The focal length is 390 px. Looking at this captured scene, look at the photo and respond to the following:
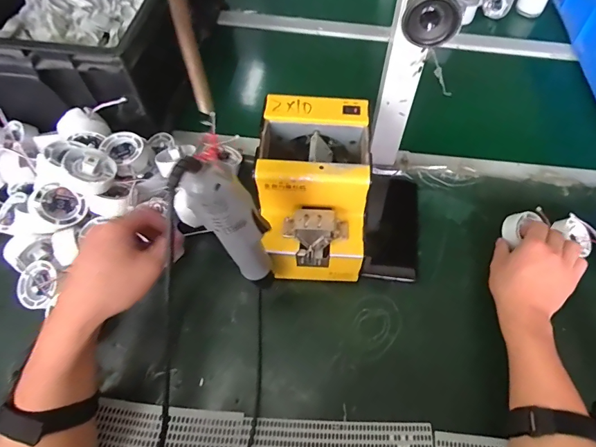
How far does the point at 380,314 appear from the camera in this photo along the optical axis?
0.48 m

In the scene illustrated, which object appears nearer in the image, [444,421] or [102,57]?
[444,421]

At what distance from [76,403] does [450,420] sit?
1.195ft

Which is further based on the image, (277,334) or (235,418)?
(277,334)

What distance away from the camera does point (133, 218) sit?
1.263ft

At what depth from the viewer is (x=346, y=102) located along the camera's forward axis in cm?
46.1

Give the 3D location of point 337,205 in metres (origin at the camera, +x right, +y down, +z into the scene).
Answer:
(0.047, -0.021, 0.446)

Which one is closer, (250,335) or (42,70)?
(250,335)

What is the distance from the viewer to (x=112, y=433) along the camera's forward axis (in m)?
0.42

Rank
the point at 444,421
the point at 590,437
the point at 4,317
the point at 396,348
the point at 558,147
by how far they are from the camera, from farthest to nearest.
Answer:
the point at 558,147, the point at 4,317, the point at 396,348, the point at 444,421, the point at 590,437

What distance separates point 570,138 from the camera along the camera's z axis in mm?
643

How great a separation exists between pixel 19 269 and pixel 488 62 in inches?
33.16

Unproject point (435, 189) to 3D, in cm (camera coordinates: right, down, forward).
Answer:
(20.8, -5.1, 56.4)

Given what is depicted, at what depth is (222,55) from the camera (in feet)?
2.66

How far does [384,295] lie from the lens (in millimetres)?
489

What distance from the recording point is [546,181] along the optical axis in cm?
55.8

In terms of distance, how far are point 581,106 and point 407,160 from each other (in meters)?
0.38

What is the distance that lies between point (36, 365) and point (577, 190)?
691mm

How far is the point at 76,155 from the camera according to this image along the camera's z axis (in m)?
0.49

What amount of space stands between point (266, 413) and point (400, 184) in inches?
17.84

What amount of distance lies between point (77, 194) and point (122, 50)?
0.591ft

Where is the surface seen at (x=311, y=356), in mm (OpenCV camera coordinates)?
(19, 155, 457)

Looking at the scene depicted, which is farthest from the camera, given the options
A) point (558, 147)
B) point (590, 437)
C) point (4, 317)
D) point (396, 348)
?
point (558, 147)
